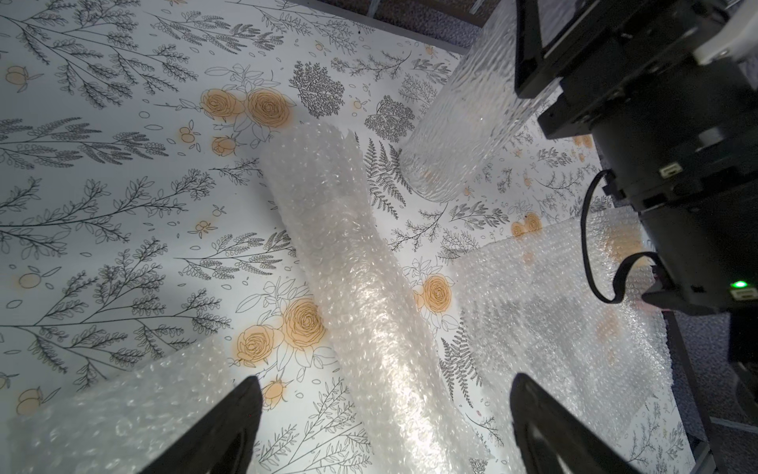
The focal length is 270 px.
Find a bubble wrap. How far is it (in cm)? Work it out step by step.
Position in the image: (419, 431)
Edge pixels: (323, 322), (409, 287)
Span in the image = sqrt((409 - 323)^2 + (322 - 287)^2) = 93 px
Actual span ≈ 7.2 cm
Distance from the camera = focal length * actual span / span in the image = 270 * 7.2 / 93 = 20.9 cm
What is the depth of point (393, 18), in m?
0.380
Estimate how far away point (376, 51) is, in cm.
34.0
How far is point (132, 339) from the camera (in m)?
0.182
